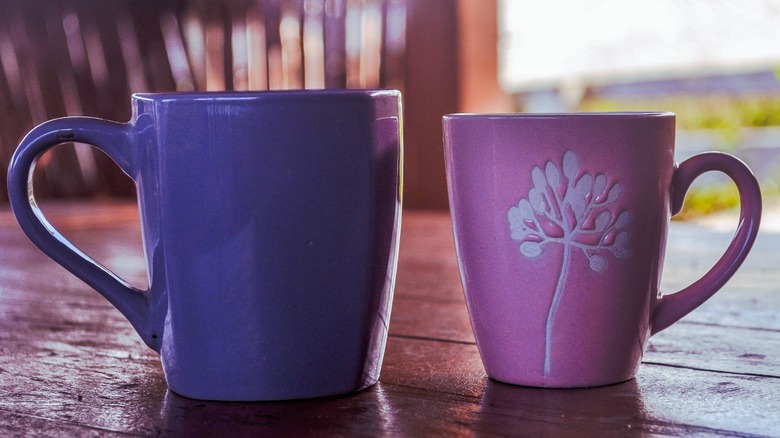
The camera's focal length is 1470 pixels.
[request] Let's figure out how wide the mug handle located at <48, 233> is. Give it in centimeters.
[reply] approximately 4.3 cm
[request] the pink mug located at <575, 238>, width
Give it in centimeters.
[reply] approximately 9.6 cm
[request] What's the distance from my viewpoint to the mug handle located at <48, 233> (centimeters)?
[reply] approximately 51.1 cm
